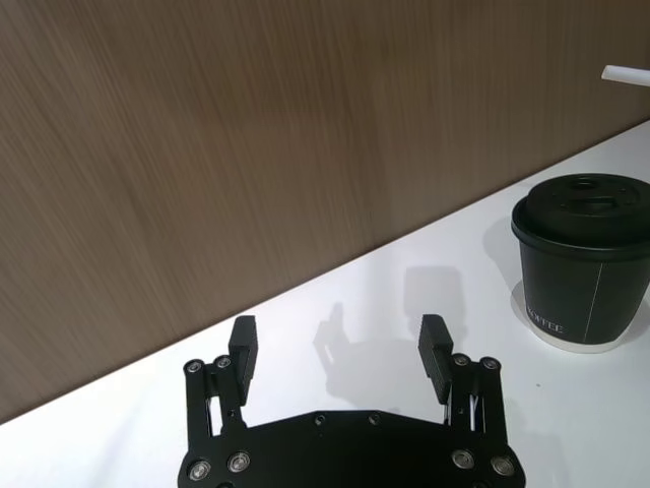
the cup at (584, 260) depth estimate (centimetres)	23.1
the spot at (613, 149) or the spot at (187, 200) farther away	spot at (613, 149)
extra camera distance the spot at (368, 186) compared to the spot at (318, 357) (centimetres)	9.3
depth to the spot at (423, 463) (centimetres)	11.5
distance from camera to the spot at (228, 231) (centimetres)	37.2
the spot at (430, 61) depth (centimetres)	40.3
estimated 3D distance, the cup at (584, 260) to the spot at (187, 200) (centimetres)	29.7
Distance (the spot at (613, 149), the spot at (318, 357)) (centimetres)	51.8
